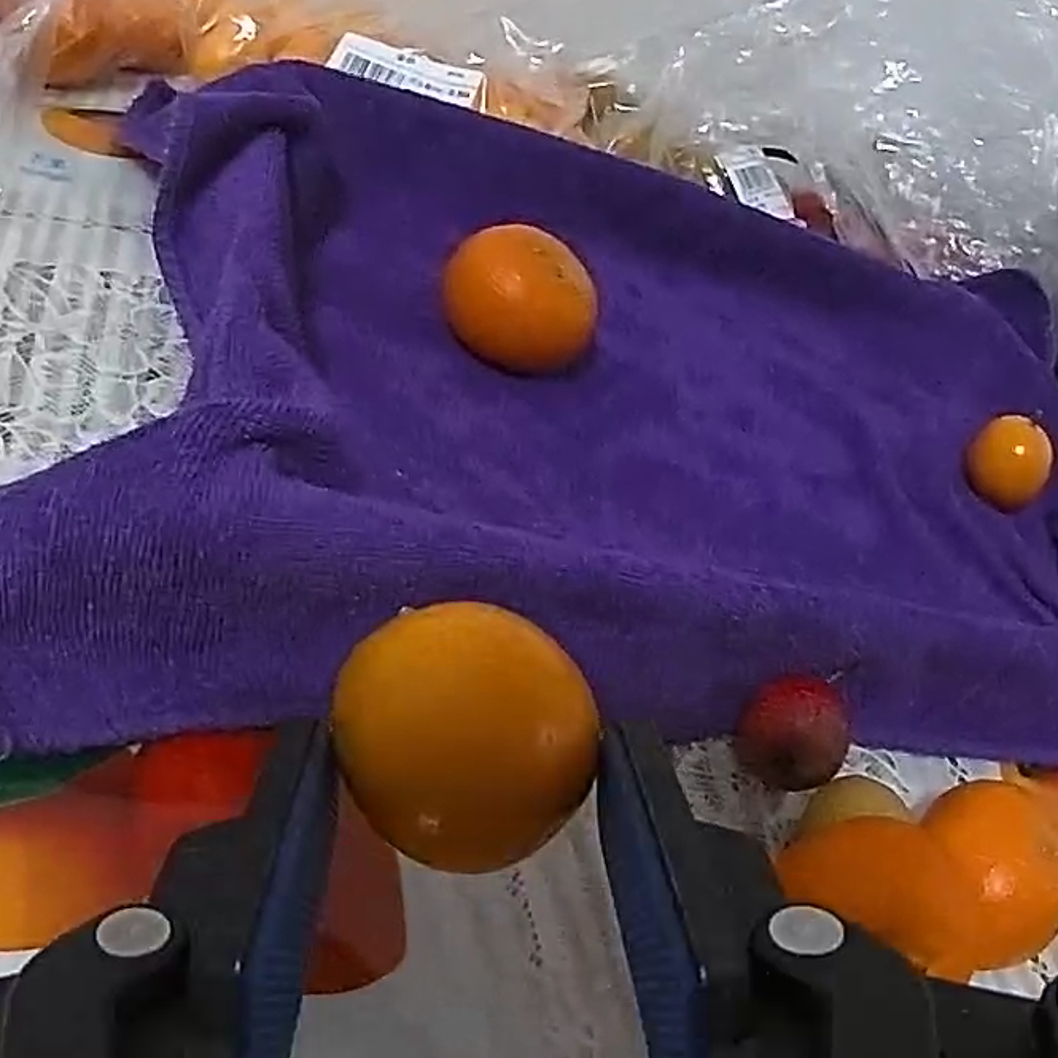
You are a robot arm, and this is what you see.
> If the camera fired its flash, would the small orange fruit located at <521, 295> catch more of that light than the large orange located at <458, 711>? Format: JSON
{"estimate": "no"}
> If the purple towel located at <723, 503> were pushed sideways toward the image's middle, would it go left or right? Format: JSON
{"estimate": "left"}
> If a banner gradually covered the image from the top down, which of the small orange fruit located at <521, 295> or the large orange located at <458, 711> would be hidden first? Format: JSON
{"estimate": "the small orange fruit"}
